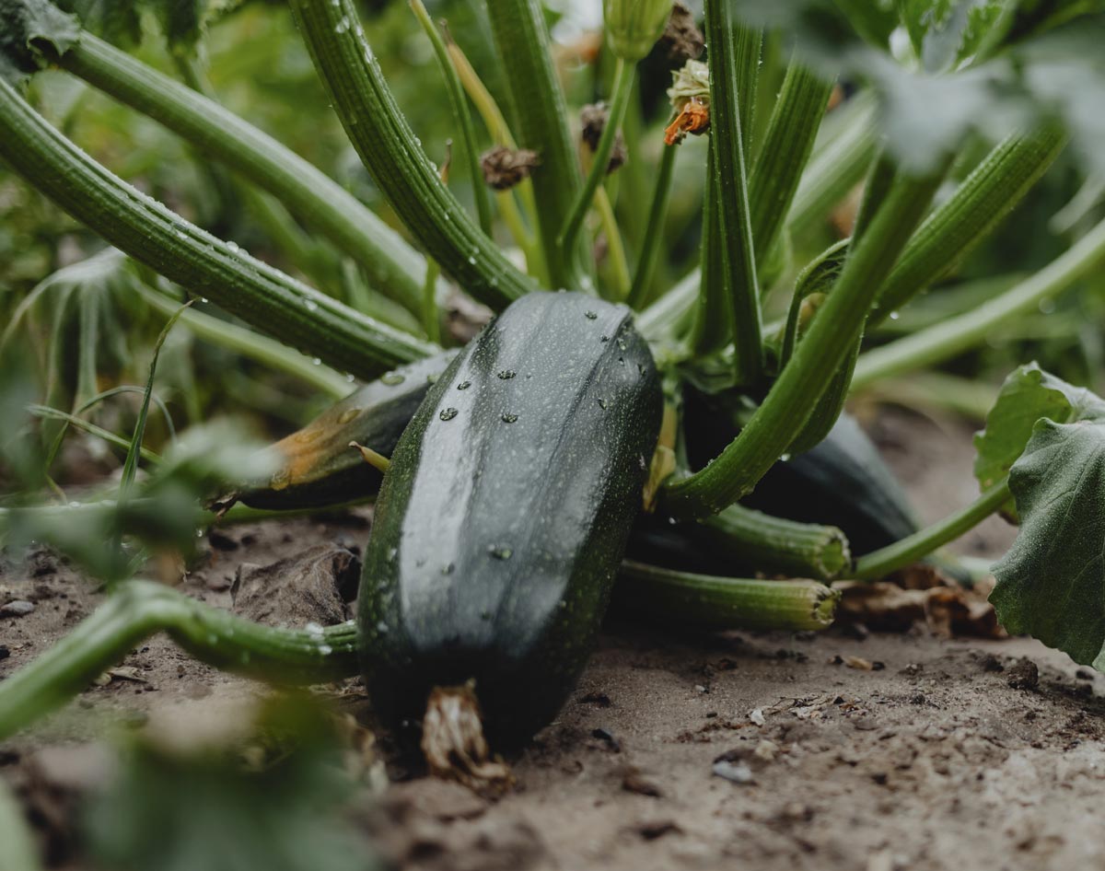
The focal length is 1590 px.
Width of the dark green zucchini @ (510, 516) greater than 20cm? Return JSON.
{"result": false}
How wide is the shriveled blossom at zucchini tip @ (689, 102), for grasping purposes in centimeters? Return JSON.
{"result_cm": 1.8}
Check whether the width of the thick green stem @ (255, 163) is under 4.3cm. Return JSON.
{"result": true}
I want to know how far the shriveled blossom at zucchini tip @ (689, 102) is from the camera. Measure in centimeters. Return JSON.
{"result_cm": 69.2}
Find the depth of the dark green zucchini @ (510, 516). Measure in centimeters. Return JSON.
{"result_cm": 59.4}
